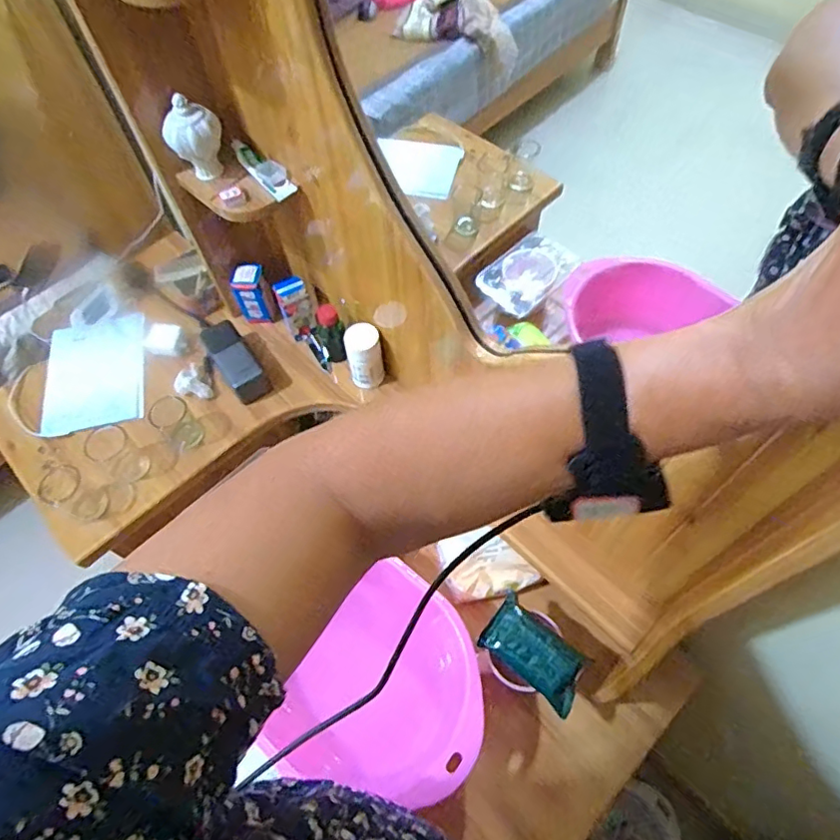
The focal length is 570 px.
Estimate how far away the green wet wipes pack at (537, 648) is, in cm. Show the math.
Edge pixels: (490, 619), (575, 693)
Actual size ~ 13.2 cm
Apparent size = sqrt((575 - 490)**2 + (693 - 619)**2) = 113 px
Distance from the camera = focal length * actual size / apparent size = 570 * 13.2 / 113 = 66.6 cm
